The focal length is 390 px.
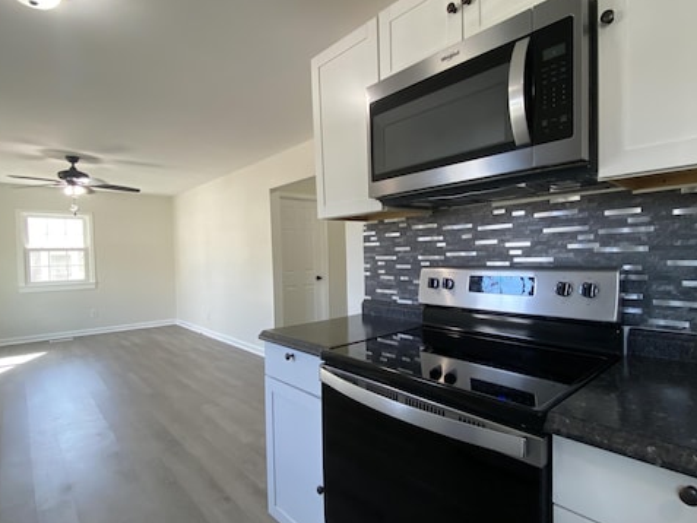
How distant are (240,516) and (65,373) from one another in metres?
3.72

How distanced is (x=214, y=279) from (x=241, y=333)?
3.85 feet

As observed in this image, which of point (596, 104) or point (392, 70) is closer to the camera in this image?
point (596, 104)

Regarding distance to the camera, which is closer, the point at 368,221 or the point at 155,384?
the point at 368,221

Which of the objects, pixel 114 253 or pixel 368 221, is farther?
pixel 114 253

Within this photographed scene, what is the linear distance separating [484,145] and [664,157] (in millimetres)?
435

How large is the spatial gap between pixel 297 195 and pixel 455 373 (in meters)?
4.34

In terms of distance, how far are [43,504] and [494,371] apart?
2492 millimetres

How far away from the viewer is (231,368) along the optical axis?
4557 millimetres

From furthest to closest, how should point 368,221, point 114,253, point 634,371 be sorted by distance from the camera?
1. point 114,253
2. point 368,221
3. point 634,371

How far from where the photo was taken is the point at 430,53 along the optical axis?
1.35 metres

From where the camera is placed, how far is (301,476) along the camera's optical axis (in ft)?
5.18

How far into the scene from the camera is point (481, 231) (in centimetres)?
155

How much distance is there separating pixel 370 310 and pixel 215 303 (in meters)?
4.70

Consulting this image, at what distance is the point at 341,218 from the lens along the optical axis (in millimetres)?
1862

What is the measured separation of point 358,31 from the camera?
5.33 feet

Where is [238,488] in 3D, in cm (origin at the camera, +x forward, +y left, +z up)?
(221, 61, -128)

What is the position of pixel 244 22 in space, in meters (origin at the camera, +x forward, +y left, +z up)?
(2.08, 0.52, 1.23)

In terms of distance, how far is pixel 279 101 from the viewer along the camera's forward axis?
3.10 m

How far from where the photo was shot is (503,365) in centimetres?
108

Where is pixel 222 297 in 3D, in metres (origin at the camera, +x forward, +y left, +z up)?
(5.98, 1.86, -0.55)

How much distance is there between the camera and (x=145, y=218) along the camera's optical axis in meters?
7.33

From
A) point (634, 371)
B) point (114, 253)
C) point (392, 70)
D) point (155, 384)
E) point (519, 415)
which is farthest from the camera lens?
point (114, 253)
